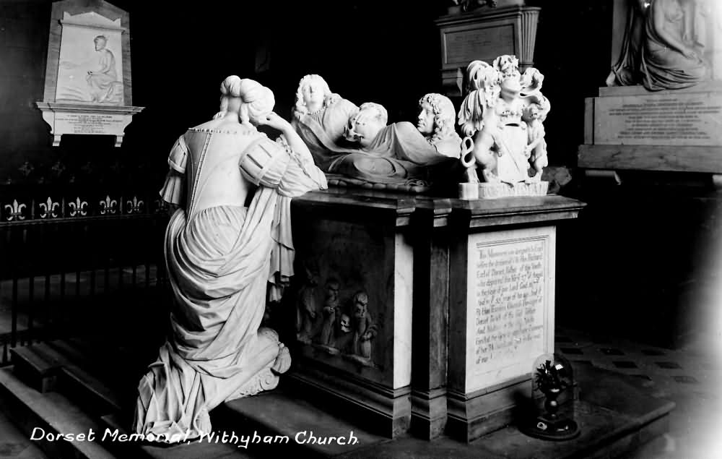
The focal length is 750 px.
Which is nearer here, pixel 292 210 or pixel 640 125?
pixel 292 210

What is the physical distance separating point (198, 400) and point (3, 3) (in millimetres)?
6687

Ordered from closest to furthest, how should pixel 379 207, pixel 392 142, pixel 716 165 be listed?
pixel 379 207 < pixel 392 142 < pixel 716 165

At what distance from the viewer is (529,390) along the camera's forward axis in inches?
153

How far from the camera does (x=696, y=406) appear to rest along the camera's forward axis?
462cm

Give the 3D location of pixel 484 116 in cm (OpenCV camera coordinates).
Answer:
(61, -56, 372)

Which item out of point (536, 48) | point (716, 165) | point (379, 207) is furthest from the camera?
point (536, 48)

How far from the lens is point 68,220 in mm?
5590

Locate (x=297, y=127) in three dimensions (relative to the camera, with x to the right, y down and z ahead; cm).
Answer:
(-45, -71, 524)

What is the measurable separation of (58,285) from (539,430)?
20.6ft

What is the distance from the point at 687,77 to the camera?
6.00m

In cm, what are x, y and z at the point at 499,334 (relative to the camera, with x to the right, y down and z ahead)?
(69, 52, 375)

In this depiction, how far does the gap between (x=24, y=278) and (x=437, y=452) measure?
22.2 ft

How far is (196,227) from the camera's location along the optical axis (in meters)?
3.87

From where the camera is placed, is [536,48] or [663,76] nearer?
[663,76]

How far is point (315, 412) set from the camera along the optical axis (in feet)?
12.6

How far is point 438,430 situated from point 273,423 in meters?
0.80

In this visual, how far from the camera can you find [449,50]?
25.6 feet

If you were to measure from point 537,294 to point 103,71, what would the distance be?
7075 mm

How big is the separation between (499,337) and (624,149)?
10.9ft

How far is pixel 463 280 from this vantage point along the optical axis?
11.8 feet

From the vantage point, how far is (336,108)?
514 centimetres

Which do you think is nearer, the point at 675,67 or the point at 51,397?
the point at 51,397
